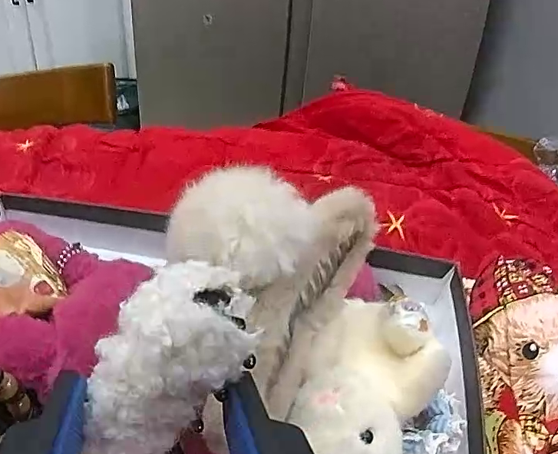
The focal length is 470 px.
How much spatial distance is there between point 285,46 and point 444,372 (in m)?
1.07

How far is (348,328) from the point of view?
196 mm

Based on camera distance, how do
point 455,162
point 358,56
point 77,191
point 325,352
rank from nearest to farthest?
point 325,352 → point 77,191 → point 455,162 → point 358,56

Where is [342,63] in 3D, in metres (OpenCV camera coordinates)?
(0.177, -0.409, 1.145)

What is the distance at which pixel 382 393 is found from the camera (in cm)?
16.9

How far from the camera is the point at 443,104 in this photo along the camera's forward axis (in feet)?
4.00

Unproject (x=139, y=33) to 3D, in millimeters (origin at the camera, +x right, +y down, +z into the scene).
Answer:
(-327, -495, 1083)

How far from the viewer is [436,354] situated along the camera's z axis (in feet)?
0.59

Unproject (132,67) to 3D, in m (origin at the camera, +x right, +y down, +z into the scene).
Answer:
(-0.494, -0.575, 1.549)

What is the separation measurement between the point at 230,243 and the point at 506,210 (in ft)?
1.07

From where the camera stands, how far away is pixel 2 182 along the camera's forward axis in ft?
1.12

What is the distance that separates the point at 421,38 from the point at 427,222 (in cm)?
90.3

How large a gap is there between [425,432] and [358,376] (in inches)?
2.31

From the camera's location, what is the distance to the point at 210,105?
1.23 m

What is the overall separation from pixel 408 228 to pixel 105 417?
0.29 m

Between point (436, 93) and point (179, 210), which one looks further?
point (436, 93)

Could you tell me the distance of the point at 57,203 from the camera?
0.915ft

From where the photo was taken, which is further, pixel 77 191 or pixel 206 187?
pixel 77 191

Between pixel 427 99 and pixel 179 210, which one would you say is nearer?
pixel 179 210

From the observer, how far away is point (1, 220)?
281 millimetres

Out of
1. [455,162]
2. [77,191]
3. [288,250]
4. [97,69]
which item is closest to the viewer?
[288,250]

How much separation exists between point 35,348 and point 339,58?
1.11m

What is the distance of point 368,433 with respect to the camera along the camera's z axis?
0.511ft
